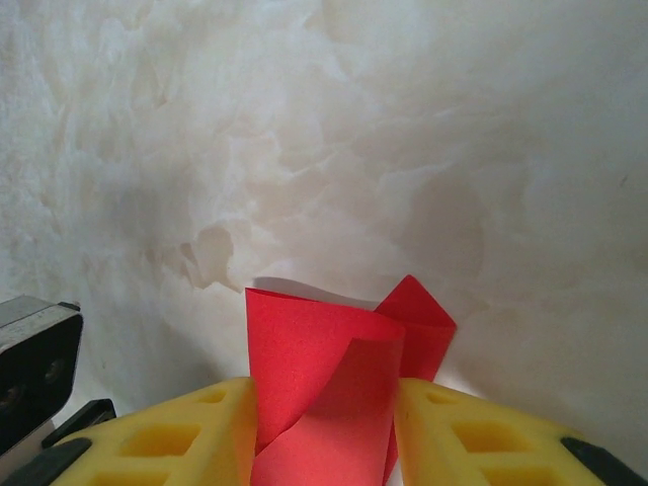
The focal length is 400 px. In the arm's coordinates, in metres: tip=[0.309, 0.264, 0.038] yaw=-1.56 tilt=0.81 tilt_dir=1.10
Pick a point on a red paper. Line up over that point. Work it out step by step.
Red paper: pixel (327, 361)
Spot straight below the gripper: (371, 374)
Gap right in the image: about -0.021 m
Gap up in the image: about -0.005 m, after correcting for the viewing angle (in raw pixels, the point is above the landing spot)
Image right, in the arm's axes = (cos(yaw), sin(yaw)) = (cos(-1.56), sin(-1.56)) = (0.011, -1.000)
Image up, in the arm's axes = (-sin(yaw), cos(yaw)) = (1.000, 0.011)
Move = gap right * image right + gap up * image up = -0.021 * (0.011, -1.000) + (-0.005) * (1.000, 0.011) = (-0.005, 0.021) m
Goal = tip + move = (0.309, 0.264) + (-0.005, 0.021) = (0.304, 0.285) m
Length of the move = sqrt((-0.005)^2 + 0.021^2) = 0.022 m
Lined up already (within 0.02 m)? 0.022 >= 0.02, so no
